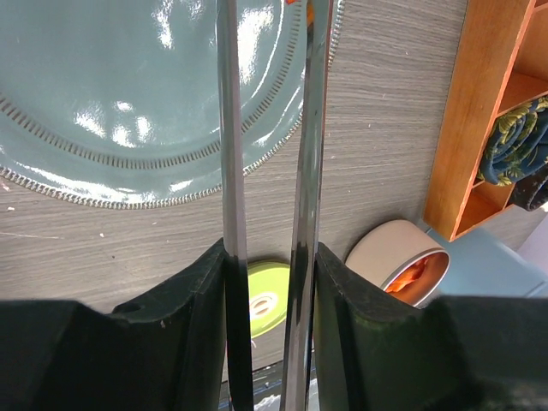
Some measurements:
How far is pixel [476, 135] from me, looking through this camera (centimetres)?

31.0 centimetres.

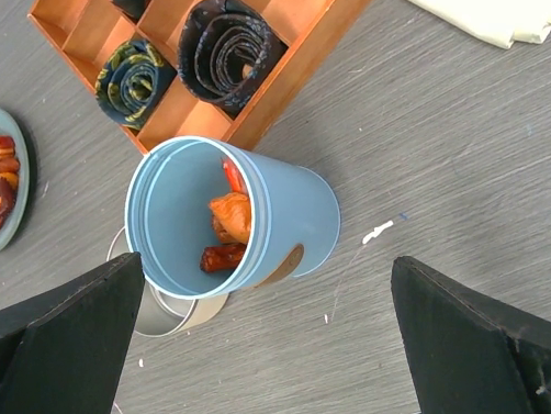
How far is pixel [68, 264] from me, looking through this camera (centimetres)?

54.9 centimetres.

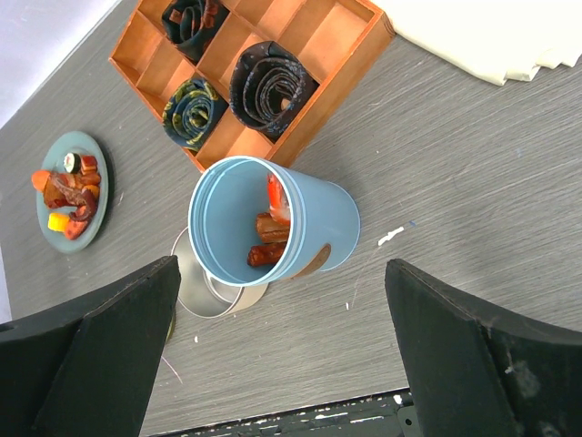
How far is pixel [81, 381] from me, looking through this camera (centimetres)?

8.1 centimetres.

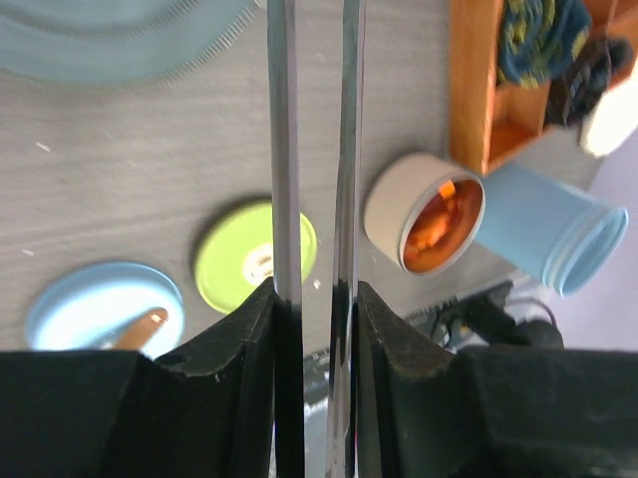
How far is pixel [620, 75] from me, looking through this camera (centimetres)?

46.6 centimetres.

